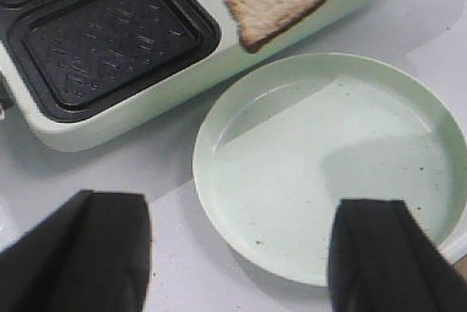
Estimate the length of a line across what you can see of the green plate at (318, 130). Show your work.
Real size ~ 18.3 cm
Edge pixels: (204, 208), (452, 118)
Apparent size = sqrt((452 - 204)**2 + (208 - 118)**2) = 264 px
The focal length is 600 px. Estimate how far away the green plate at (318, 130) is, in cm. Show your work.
Depth = focal length * real size / apparent size = 600 * 18.3 / 264 = 41.6 cm
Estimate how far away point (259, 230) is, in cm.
39.4
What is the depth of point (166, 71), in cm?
41.3
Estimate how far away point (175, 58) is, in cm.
42.5
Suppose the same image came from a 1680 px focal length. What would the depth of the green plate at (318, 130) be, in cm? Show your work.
Depth = focal length * real size / apparent size = 1680 * 18.3 / 264 = 116.5 cm
